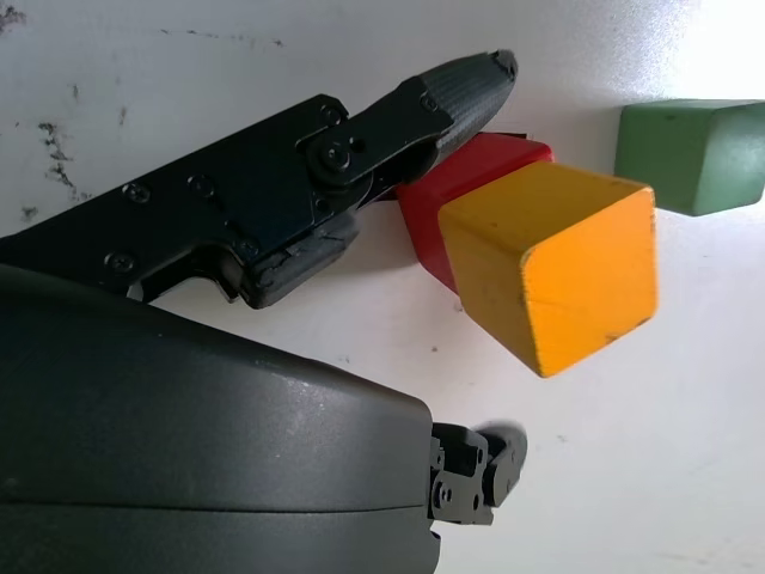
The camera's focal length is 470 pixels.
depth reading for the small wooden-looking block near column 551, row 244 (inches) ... 4.5
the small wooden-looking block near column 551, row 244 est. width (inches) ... 2.5
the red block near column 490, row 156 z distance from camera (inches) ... 6.7
